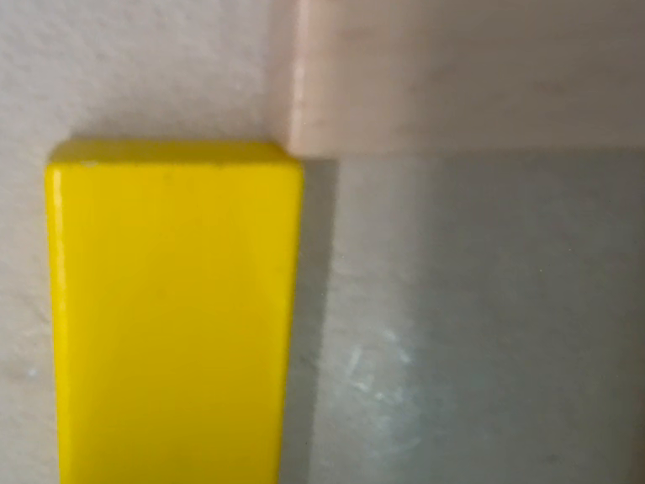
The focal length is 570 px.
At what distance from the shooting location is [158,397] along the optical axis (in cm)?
6.9

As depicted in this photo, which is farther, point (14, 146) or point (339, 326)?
point (339, 326)

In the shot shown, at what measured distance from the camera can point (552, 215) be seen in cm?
9.6

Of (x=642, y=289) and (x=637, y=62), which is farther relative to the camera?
(x=642, y=289)

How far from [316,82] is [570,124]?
31 millimetres

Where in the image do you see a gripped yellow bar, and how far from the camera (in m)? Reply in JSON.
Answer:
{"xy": [170, 334], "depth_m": 0.067}

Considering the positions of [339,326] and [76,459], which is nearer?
[76,459]

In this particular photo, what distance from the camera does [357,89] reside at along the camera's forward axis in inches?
2.63

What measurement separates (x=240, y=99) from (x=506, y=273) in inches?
1.90

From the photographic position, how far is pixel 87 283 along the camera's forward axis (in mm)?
62

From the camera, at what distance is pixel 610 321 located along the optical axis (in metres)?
0.105

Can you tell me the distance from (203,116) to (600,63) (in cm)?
4.6

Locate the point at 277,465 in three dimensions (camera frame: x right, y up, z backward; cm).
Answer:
(-0.7, -2.8, -7.7)

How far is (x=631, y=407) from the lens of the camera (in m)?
0.112

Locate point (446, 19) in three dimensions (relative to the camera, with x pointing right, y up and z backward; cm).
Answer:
(1.2, 2.3, -6.8)

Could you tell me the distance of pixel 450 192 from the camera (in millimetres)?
90

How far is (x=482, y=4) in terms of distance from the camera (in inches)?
2.72

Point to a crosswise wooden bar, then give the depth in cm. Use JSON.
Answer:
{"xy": [635, 3], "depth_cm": 7.5}

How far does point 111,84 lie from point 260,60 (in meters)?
0.020
